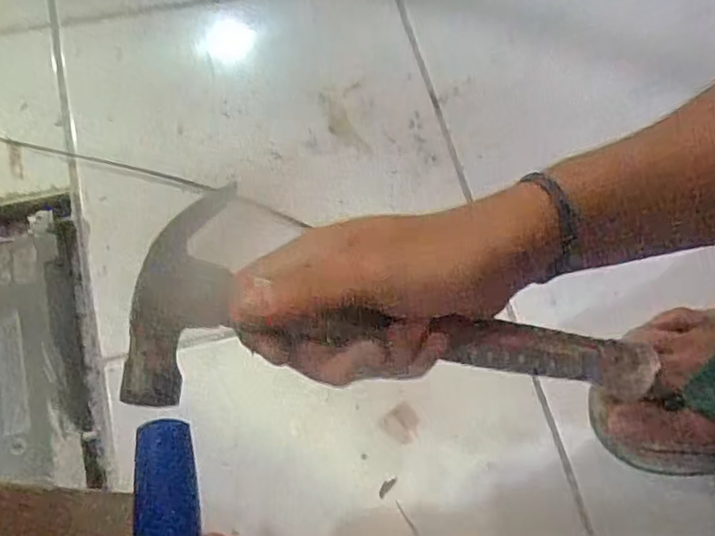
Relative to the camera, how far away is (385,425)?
0.43 meters

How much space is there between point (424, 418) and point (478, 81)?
31.0 cm

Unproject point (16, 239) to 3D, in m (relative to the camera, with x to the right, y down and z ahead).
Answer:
(-0.257, -0.022, 0.458)

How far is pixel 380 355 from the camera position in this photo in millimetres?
290

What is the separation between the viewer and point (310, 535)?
417 millimetres

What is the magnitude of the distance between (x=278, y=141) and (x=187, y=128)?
79 millimetres

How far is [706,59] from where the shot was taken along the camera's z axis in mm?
614

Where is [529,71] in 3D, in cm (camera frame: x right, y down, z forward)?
(15.6, -17.9, 58.4)

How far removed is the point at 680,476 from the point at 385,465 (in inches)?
7.96

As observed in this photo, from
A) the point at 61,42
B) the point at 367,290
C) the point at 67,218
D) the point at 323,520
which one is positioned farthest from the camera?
the point at 61,42

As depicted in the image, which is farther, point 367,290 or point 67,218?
point 67,218

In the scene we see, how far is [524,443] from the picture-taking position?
44.1 cm

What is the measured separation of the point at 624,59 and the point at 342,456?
1.458 ft

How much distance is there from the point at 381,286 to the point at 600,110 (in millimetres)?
410

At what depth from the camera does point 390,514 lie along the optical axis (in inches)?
16.71

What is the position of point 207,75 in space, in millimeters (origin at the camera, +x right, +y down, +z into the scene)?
(-136, -174, 561)

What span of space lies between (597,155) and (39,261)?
0.38 meters

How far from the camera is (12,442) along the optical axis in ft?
1.34

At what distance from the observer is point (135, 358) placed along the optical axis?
9.67 inches

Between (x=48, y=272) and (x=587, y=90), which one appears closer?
(x=48, y=272)

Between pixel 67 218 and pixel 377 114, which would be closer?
pixel 67 218

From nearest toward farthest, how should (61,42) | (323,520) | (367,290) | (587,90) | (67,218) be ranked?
(367,290) → (323,520) → (67,218) → (61,42) → (587,90)

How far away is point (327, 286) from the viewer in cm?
26.7
